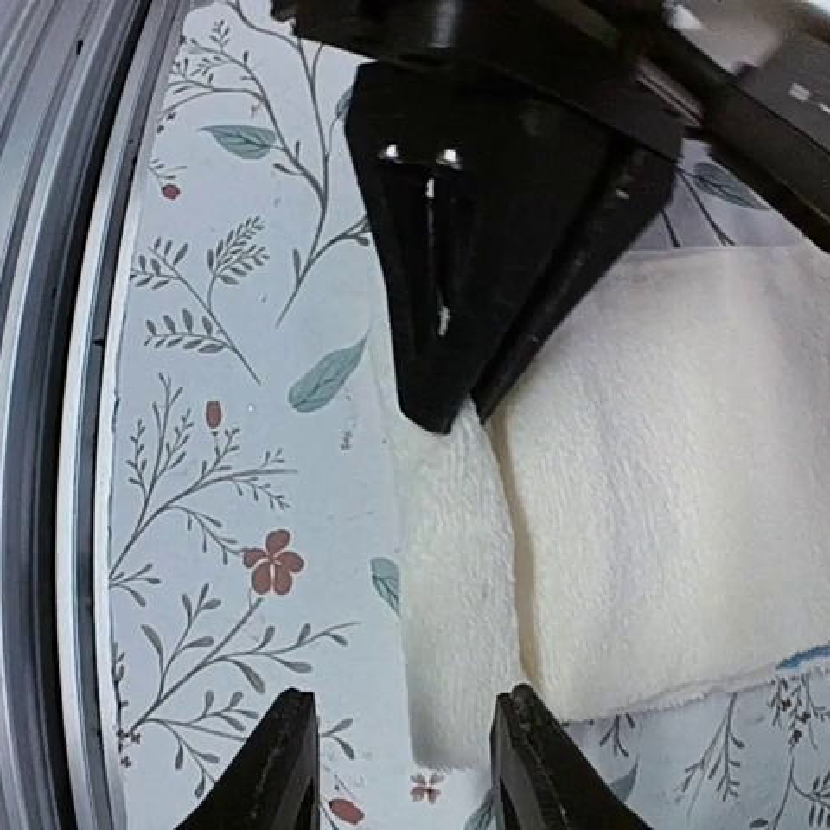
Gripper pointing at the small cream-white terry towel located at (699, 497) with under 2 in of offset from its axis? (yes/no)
No.
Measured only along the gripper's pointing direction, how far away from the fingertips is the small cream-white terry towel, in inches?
Approximately 2.6 in.
